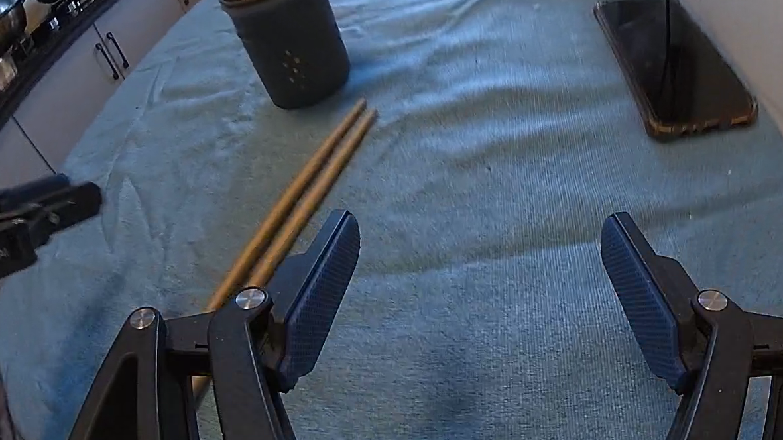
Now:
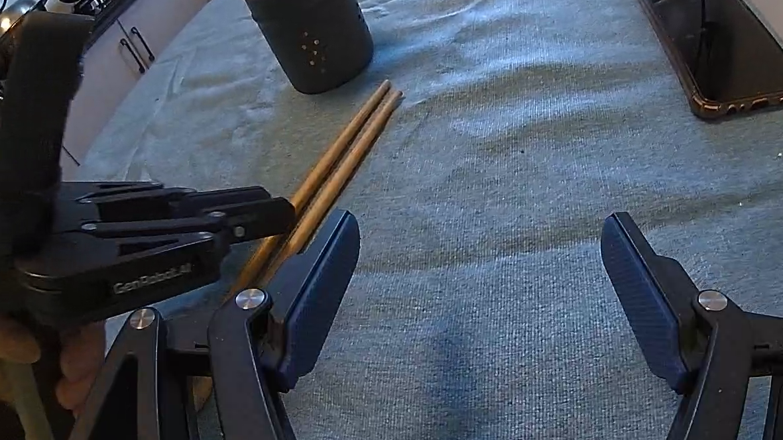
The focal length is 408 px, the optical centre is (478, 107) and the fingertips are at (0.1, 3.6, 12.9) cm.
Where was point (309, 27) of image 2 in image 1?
[290, 45]
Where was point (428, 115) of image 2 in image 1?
[402, 133]
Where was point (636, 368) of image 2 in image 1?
[594, 361]
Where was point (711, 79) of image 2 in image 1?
[675, 98]
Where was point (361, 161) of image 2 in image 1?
[339, 174]
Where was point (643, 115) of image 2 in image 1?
[601, 136]
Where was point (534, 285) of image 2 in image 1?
[500, 289]
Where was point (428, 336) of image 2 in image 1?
[405, 334]
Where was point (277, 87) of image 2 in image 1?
[256, 101]
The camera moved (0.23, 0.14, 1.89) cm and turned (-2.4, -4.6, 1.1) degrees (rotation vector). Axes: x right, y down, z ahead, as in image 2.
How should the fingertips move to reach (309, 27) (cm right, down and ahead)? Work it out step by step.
Same point in image 1: (290, 45)
Lens distortion: too large to triangulate
Depth by eye: about 25.3 cm
Right of the camera: about -11.4 cm
Down from the camera: about -5.4 cm
From the fingertips = (right, down, depth) - fingertips = (-11.4, -5.4, 25.3) - (0.1, 3.6, 12.9) = (-11.5, -9.0, 12.4) cm
Would closing now pinch that exact spot? no
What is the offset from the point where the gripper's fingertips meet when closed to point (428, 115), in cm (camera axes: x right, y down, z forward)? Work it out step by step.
Same point in image 1: (402, 133)
Lens distortion: small
With the camera's turn undone = (402, 133) rotated by (2.4, 4.6, -1.1) degrees = (436, 117)
Disparity in x = 436 - 428 = 8 px, too small to triangulate
Depth by eye: about 24.5 cm
Right of the camera = (x - centre x) * depth / focal length = (428 - 478) * 24.5 / 408 = -3.0 cm
Down from the camera = (y - centre y) * depth / focal length = (115 - 107) * 24.5 / 408 = 0.5 cm
From the fingertips = (right, down, depth) - fingertips = (-3.0, 0.5, 24.5) - (0.1, 3.6, 12.9) = (-3.1, -3.1, 11.6) cm
Would closing now pinch that exact spot? no
